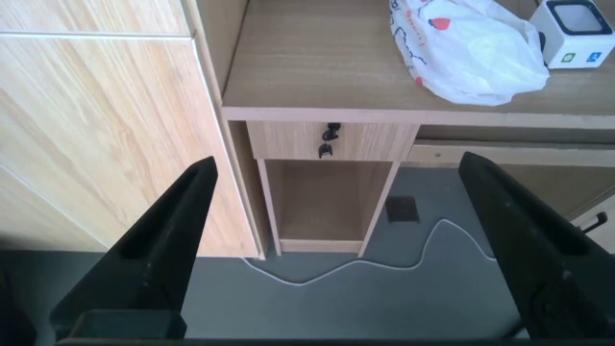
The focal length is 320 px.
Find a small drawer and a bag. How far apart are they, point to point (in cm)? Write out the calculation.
Small drawer: at (284, 139), depth ≈ 55.2 cm
Bag: at (468, 46), depth ≈ 43.1 cm
Difference in the image plane ≈ 28.5 cm
Depth difference = 55.2 - 43.1 = 12.1 cm
Distance = √(difference in the image plane² + depth difference²) = √(28.5² + 12.1²) = 31.0 cm
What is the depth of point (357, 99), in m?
0.491
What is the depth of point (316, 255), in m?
1.069
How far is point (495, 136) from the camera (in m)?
0.571
